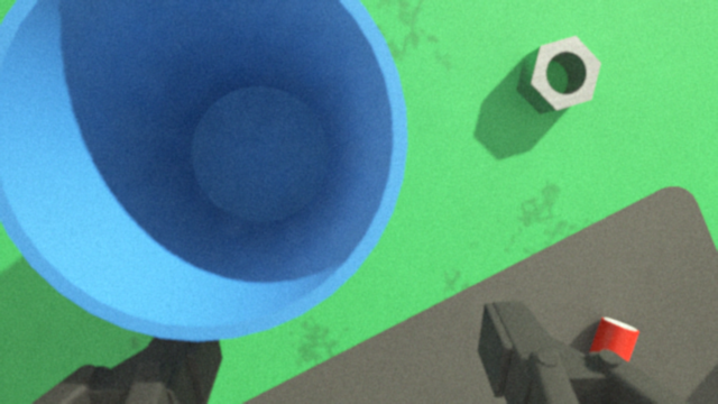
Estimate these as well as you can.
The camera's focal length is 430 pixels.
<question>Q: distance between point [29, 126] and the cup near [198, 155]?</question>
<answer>roughly 7.7 cm</answer>
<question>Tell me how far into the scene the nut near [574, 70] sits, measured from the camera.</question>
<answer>roughly 17.8 cm</answer>
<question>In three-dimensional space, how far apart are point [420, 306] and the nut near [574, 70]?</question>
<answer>roughly 11.8 cm</answer>
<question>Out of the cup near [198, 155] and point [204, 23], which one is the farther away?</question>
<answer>the cup near [198, 155]</answer>
